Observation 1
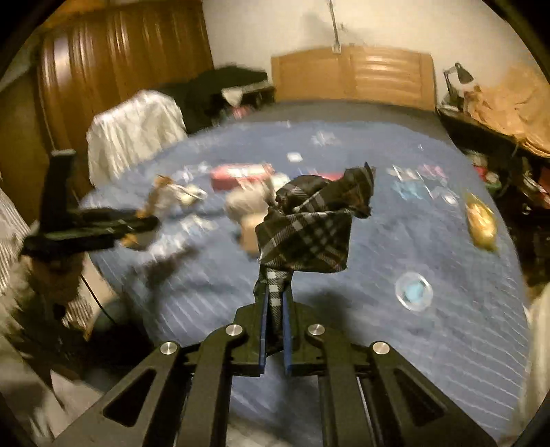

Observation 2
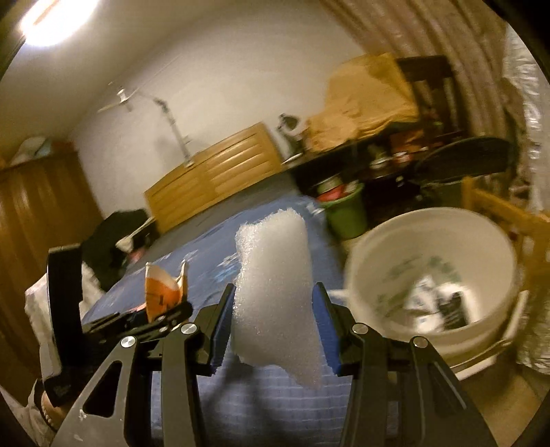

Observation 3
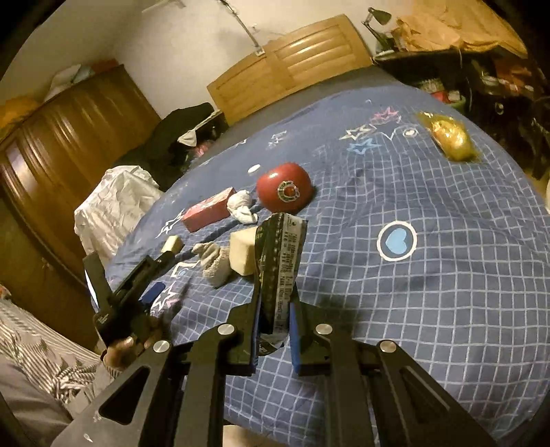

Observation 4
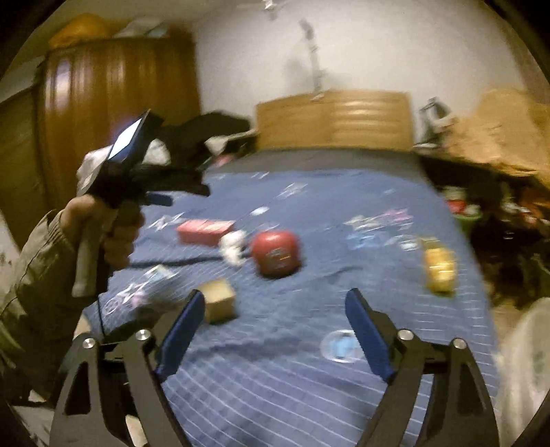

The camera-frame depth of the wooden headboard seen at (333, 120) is 160.4 cm.
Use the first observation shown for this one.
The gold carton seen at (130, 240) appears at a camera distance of 20.7 cm.
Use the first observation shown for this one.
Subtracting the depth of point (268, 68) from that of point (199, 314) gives -146.0 cm.
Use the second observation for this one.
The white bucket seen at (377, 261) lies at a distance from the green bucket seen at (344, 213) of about 100.6 cm.
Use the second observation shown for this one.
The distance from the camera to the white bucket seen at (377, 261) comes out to 33.9 cm.
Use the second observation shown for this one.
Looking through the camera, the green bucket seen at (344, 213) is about 129.3 cm away.
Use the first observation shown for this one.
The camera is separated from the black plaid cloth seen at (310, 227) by 11.5 cm.
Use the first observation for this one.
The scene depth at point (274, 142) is 71.8 cm.
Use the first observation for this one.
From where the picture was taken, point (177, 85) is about 152.0 cm away.
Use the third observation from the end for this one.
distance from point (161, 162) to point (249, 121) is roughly 102.1 cm
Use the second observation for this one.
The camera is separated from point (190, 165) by 192.6 cm.
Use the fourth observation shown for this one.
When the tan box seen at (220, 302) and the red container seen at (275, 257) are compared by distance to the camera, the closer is the tan box.
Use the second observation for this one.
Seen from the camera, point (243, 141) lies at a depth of 184.6 cm.
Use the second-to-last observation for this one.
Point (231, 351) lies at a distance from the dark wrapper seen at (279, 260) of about 4.8 cm.
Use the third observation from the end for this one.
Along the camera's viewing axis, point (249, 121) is 181.7 cm out.
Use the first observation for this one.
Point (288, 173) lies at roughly 48.2 cm from the camera.
